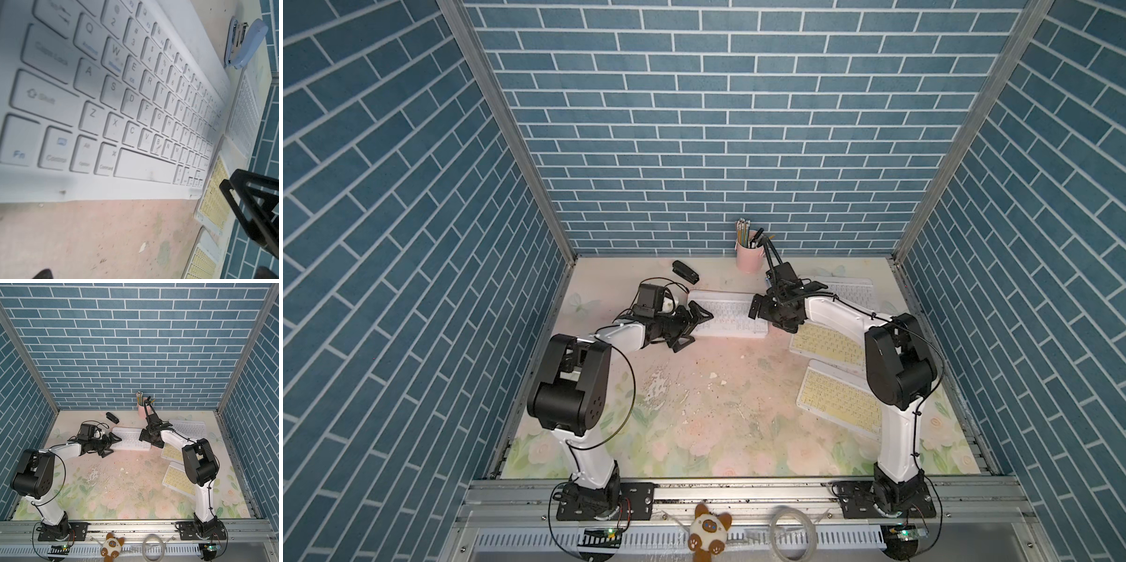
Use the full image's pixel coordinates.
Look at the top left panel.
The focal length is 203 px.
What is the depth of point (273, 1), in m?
0.408
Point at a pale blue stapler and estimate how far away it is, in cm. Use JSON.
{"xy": [245, 44], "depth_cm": 27.5}
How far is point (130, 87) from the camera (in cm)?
12.7
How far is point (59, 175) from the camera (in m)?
0.100
